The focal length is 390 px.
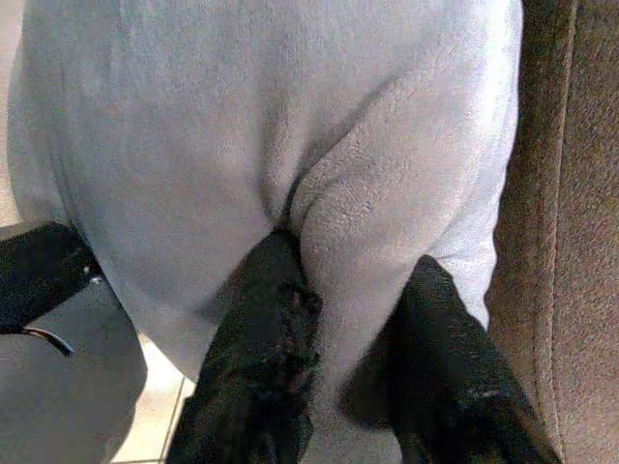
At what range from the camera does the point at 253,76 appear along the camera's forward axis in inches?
3.10

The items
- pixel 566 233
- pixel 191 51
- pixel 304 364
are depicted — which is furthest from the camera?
pixel 566 233

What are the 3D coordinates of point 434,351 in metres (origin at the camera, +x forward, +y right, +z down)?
(0.061, 0.020, 0.019)

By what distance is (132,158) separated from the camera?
105 millimetres

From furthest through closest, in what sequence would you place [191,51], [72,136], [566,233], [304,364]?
[566,233]
[72,136]
[191,51]
[304,364]

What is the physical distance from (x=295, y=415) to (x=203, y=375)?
15 millimetres

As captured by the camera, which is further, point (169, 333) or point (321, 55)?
point (169, 333)

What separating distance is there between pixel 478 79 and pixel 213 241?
70 millimetres

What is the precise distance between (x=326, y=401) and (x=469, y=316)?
31 millimetres

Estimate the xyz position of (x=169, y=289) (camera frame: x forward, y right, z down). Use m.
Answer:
(0.119, -0.042, 0.018)

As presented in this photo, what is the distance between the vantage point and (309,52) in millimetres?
72

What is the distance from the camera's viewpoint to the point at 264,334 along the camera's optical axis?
0.060 meters

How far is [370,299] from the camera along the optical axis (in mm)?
70

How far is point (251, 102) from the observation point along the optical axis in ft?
0.265

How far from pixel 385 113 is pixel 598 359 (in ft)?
0.537

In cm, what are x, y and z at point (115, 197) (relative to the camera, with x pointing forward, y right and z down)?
(11.7, -5.8, -0.9)

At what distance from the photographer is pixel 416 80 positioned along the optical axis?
6.9 centimetres

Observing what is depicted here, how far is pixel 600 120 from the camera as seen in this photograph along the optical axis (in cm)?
14.1

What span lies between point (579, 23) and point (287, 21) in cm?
12.6

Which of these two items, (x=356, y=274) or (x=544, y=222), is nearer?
(x=356, y=274)

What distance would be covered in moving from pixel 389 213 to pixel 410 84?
2.3 cm

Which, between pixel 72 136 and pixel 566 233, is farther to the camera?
pixel 566 233

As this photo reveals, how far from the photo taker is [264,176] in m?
0.086
